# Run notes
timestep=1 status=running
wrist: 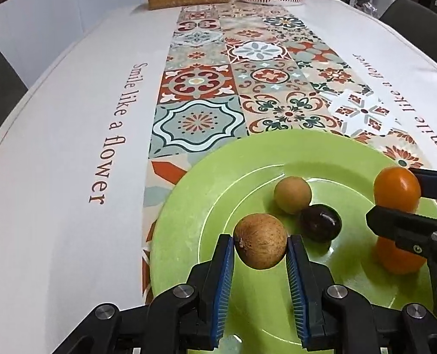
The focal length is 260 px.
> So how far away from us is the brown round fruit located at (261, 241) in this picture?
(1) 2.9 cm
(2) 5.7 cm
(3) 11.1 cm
3
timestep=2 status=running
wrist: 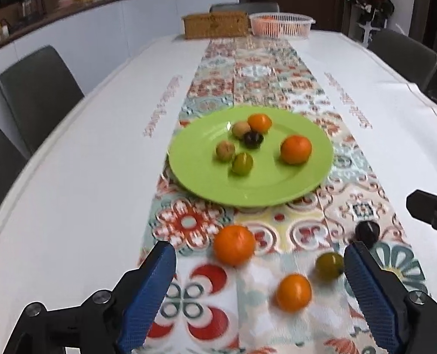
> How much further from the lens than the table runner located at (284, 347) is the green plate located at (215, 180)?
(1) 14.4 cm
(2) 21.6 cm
1
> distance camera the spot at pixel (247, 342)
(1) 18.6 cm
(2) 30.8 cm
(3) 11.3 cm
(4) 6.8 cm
1
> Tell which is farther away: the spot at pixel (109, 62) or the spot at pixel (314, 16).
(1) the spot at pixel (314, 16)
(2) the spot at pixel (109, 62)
1
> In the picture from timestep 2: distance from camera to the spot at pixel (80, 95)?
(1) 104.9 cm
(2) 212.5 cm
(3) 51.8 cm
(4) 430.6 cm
1
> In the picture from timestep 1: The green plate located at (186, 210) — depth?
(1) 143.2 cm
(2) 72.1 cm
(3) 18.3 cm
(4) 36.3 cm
3
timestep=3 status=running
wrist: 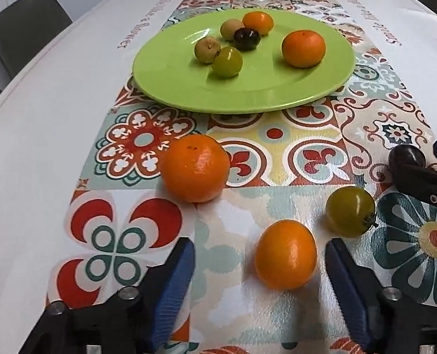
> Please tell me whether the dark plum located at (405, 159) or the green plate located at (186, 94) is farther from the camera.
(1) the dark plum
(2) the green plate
2
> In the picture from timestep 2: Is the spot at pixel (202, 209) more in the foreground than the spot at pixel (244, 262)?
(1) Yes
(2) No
2
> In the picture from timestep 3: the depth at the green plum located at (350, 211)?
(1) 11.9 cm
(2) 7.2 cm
1
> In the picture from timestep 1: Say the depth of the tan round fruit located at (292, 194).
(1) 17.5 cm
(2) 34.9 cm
1
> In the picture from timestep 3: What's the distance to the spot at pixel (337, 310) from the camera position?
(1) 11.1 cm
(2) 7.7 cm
1
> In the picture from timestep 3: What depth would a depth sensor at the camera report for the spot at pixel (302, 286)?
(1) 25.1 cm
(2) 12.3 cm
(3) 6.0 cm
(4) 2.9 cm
2
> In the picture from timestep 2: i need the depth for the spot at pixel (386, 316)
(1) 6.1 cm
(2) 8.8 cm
1
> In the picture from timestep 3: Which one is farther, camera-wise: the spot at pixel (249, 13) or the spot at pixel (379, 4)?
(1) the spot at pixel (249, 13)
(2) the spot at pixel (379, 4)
2
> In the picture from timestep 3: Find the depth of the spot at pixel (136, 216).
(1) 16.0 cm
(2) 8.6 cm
1
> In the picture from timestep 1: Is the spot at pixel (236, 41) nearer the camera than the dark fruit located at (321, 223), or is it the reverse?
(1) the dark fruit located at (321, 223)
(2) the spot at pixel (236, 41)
1
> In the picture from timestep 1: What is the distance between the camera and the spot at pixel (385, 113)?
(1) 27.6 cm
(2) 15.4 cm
1
